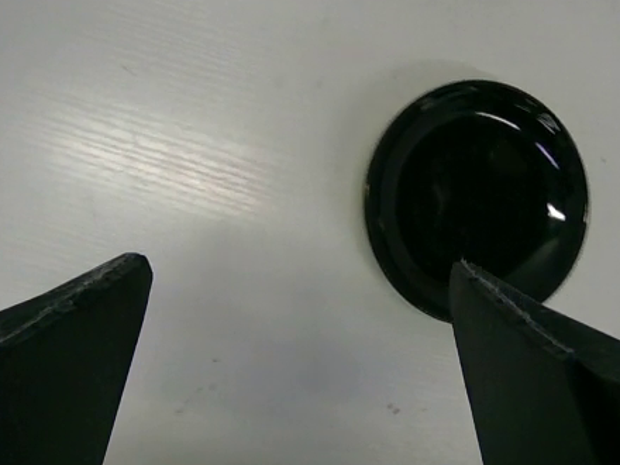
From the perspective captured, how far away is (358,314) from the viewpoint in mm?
351

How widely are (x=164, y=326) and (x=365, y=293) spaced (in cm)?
12.4

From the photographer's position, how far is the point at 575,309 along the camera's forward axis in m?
0.375

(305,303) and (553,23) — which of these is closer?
(305,303)

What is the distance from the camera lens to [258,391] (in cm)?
34.2

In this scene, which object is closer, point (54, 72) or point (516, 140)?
point (54, 72)

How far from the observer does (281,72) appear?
33.9cm

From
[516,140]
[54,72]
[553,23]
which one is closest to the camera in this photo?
[54,72]

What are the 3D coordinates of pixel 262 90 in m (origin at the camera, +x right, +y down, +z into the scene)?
(-0.029, -0.087, 0.338)

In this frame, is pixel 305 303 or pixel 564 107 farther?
pixel 564 107

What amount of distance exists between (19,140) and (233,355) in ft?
0.580

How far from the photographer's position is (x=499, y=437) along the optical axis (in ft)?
0.359

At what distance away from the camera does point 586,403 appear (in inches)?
2.89

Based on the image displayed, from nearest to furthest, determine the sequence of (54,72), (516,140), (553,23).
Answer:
(54,72)
(516,140)
(553,23)

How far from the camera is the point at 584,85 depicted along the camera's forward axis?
0.373 meters

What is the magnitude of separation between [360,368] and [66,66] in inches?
9.97

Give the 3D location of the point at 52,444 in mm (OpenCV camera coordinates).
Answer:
(-47, 39, 102)

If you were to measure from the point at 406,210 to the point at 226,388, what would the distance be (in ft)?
0.503

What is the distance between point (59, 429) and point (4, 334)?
0.93 inches

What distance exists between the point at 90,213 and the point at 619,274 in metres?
0.350

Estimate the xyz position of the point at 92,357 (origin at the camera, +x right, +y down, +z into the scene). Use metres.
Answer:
(-0.046, 0.026, 0.118)

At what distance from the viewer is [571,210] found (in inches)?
13.78

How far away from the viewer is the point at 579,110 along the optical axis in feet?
1.224
